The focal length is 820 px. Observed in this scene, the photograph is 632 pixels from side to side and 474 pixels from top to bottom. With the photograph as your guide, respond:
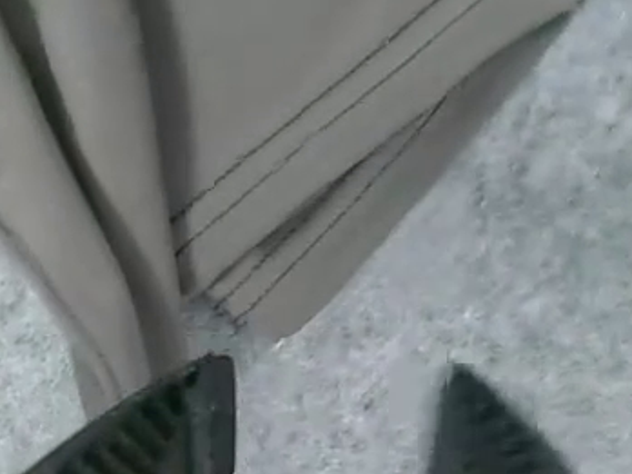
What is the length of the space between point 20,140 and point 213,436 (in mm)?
93

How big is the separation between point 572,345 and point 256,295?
9.1 cm

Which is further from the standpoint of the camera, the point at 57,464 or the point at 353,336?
the point at 353,336

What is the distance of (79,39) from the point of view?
7.27 inches

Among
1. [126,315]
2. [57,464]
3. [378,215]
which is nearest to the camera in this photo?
[57,464]

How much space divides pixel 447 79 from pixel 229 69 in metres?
0.055

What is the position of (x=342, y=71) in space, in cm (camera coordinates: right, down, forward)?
(0.7, -4.1, 20.5)

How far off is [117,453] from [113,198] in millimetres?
96

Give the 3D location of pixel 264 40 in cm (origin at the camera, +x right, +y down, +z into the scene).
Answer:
(-1.3, -4.8, 20.0)

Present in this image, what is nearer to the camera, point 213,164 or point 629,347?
point 213,164

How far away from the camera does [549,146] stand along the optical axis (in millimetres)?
217

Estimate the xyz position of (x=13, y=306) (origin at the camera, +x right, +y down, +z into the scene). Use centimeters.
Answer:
(-7.8, 1.8, 21.0)

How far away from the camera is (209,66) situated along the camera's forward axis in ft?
0.657

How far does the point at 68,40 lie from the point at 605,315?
0.160 m

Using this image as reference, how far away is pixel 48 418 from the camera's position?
0.218 meters

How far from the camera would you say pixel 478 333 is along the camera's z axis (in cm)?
23.0

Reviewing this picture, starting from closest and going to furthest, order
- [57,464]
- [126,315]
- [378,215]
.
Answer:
1. [57,464]
2. [126,315]
3. [378,215]

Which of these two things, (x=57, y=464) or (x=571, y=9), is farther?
(x=571, y=9)

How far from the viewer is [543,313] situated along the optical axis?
0.231 metres

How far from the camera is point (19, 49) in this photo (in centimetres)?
18.7

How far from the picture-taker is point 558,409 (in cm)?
24.0

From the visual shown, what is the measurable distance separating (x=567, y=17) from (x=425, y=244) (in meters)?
0.067

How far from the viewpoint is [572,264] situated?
0.227 metres
